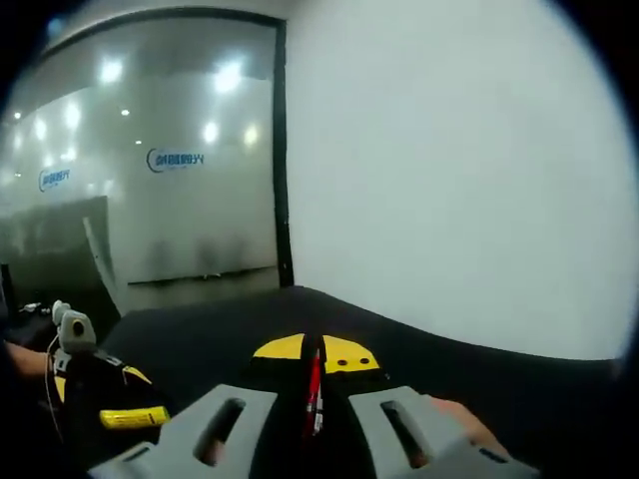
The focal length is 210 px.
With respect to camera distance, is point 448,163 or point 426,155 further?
point 426,155

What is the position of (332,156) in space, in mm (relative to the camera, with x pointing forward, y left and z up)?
(595, -46, 245)

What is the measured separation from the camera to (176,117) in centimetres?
60.9

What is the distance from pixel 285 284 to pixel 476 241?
0.754 m

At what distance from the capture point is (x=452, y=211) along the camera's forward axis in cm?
32.6

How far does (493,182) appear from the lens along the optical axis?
9.79 inches

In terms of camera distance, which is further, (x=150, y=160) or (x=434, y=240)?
(x=150, y=160)

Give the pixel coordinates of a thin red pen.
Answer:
(314, 394)

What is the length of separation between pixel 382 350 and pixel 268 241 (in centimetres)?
64.8

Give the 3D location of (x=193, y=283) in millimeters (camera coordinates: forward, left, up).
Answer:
(701, 480, -175)

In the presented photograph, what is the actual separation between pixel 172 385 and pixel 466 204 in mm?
585

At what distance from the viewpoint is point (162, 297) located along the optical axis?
2.079 feet

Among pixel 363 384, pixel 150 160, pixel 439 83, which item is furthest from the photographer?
pixel 150 160

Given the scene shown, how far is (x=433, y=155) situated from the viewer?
1.114 feet

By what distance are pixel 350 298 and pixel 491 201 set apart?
45.7cm

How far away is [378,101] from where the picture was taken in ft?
1.382

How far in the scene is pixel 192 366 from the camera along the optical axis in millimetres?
282

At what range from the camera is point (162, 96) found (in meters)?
0.552

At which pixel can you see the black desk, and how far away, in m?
[449, 374], 0.228 m
